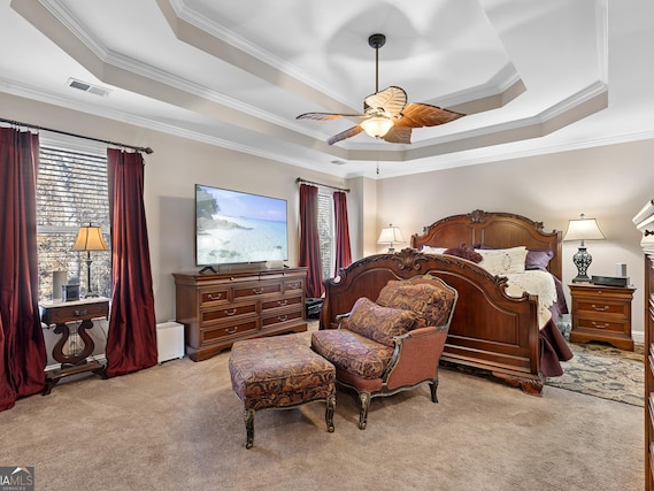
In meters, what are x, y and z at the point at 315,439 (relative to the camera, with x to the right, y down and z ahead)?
(-0.07, 1.23, 2.20)

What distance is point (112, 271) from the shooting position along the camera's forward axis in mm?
3470

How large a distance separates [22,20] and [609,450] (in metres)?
4.41

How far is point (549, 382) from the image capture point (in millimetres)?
3036

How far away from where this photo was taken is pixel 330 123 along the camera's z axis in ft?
14.9

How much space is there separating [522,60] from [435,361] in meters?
2.65

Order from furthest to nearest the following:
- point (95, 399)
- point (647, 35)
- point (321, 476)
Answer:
point (95, 399)
point (647, 35)
point (321, 476)

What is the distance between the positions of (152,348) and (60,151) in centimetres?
209

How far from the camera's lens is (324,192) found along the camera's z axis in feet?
20.0

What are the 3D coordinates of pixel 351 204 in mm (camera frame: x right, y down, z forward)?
(455, -773, 6521)

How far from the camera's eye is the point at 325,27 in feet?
9.26

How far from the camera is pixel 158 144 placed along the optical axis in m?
3.90

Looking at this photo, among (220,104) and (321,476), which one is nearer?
(321,476)

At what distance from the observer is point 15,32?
7.46 ft

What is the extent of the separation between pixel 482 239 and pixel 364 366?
3.74 m

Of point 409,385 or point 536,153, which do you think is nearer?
point 409,385

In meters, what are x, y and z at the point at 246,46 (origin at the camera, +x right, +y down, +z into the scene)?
(-0.70, -1.74, 3.06)

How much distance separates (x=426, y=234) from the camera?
5850 mm

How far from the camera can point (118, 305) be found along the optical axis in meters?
3.43

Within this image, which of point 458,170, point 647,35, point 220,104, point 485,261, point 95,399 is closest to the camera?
point 647,35

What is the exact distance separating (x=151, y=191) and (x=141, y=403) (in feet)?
7.18

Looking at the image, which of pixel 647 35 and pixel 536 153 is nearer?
pixel 647 35

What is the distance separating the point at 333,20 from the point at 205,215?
7.87 feet
